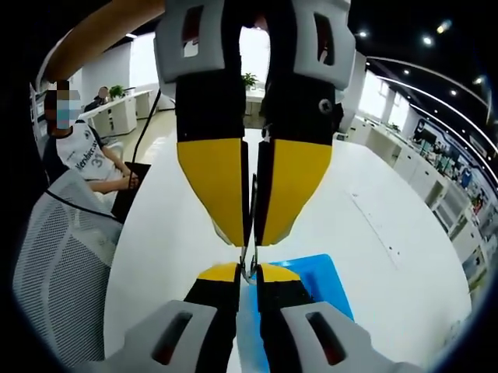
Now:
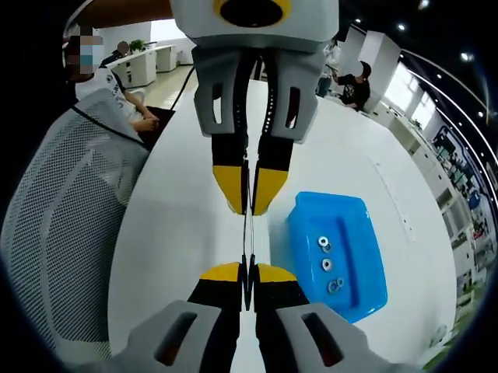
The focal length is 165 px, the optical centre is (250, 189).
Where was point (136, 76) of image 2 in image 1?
[118, 123]
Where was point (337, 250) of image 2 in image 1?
hidden
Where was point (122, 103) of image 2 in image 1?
[101, 161]
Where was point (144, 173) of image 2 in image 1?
[118, 248]
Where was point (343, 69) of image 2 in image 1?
hidden
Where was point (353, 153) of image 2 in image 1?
[327, 191]
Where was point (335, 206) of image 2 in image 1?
[300, 267]
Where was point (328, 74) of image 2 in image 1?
hidden
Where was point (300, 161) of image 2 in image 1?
hidden
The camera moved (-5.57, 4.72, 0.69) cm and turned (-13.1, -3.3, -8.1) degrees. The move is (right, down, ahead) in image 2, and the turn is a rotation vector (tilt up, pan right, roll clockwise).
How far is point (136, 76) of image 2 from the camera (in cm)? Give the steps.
In image 1: (118, 123)
Lens distortion: too large to triangulate
Depth ≈ 204.8 cm
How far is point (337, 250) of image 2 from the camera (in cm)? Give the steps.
In image 1: hidden, so can't triangulate
Depth ≈ 21.0 cm
